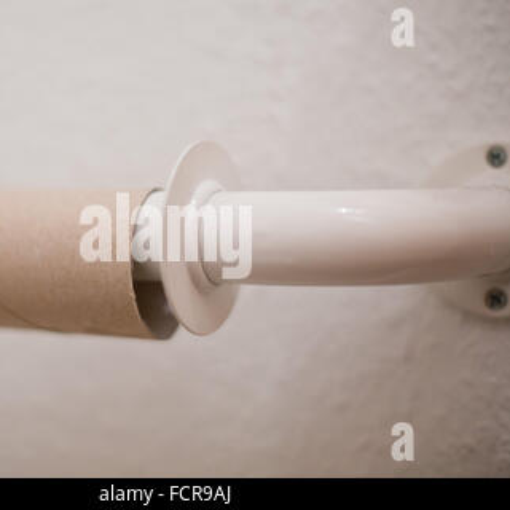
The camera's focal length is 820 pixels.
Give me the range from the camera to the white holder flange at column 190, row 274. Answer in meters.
That's 0.261 meters.

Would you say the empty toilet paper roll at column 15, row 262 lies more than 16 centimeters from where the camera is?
yes

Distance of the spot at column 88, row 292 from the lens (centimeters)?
The camera is 25.3 centimeters from the spot at column 88, row 292.

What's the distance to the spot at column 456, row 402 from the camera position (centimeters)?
I'd estimate 33.4 centimeters.

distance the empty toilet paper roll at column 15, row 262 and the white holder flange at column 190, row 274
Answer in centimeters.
That's roughly 5.6 centimeters.

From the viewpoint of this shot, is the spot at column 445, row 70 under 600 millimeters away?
yes

